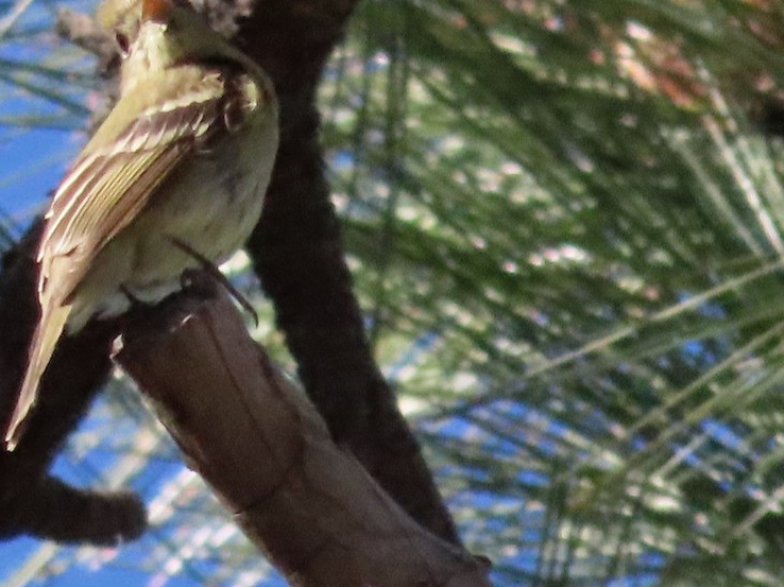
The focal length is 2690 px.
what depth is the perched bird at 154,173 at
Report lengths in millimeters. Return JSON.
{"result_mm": 591}
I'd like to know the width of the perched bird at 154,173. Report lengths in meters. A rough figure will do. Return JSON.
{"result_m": 0.04}
